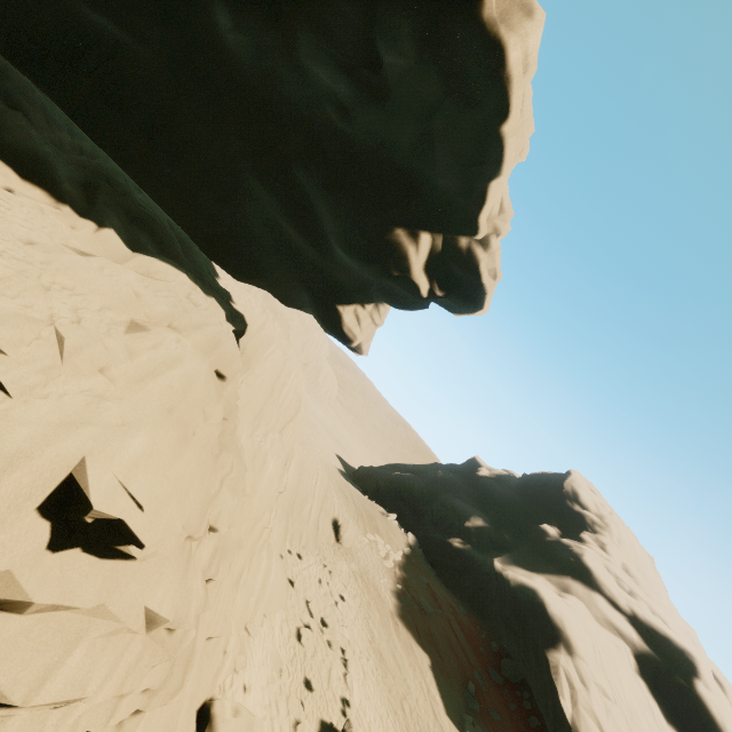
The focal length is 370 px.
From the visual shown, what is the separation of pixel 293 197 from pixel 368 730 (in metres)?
18.4

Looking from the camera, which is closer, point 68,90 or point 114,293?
point 114,293

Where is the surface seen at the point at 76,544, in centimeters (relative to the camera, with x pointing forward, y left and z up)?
(464, 367, -227)

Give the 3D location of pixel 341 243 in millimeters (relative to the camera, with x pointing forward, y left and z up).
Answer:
(10195, 685, 3425)

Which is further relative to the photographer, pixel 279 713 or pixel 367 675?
pixel 367 675

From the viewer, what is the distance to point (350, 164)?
8453mm

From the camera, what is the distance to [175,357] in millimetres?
6766

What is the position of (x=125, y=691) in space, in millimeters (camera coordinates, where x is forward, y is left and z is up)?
(4918, 3235, -4372)

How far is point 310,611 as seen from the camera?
16047 mm

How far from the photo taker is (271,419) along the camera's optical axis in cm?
1784

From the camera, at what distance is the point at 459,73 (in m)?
6.24

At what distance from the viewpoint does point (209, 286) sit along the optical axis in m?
12.8

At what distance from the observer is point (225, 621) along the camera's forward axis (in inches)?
340

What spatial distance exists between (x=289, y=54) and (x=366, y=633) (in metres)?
23.0

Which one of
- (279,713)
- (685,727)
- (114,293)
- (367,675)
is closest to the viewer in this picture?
(114,293)

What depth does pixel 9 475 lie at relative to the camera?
11.7ft

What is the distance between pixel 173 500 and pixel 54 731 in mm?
2700

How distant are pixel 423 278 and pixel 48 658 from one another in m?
10.1

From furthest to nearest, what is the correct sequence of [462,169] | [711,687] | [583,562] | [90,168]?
[583,562] → [711,687] → [90,168] → [462,169]

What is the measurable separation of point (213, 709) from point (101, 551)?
20.9 ft

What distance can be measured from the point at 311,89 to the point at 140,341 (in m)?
6.20

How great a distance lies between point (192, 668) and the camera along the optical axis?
6871 mm

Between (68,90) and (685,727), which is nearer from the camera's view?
(68,90)
